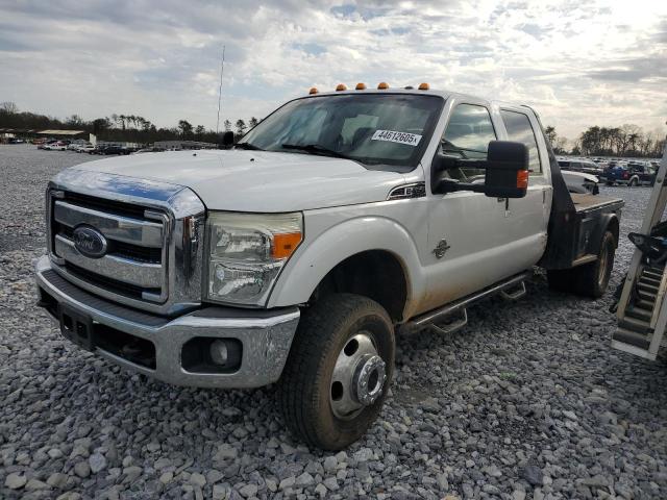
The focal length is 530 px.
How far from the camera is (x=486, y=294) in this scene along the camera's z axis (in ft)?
13.6

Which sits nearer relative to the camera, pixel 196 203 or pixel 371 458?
pixel 196 203

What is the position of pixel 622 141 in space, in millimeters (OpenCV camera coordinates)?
(41606, -15668, 76250)

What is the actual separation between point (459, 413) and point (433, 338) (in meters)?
1.26

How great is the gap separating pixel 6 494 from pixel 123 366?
2.44 ft

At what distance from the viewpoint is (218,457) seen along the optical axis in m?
2.73

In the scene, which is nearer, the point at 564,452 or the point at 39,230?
the point at 564,452

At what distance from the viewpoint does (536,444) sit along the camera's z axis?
3.00 metres

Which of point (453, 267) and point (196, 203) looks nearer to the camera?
point (196, 203)

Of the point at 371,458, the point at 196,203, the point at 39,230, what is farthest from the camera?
the point at 39,230

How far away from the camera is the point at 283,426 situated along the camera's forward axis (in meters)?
3.02

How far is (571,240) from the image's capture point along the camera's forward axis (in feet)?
16.0

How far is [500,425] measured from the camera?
3178 millimetres

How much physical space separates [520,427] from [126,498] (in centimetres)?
220

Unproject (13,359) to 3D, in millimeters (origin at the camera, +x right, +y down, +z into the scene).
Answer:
(-2250, 772, 3721)

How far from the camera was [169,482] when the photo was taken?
253 cm

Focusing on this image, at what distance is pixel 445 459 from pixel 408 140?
6.24 ft

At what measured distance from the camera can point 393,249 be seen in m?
2.97

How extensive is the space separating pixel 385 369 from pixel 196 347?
1.12m

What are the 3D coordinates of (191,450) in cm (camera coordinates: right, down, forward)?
(-75, 106, 279)

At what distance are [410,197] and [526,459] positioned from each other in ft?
5.14

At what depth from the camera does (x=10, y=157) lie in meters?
37.2

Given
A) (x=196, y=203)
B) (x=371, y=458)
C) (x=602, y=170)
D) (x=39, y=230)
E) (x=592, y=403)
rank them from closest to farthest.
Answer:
(x=196, y=203), (x=371, y=458), (x=592, y=403), (x=39, y=230), (x=602, y=170)
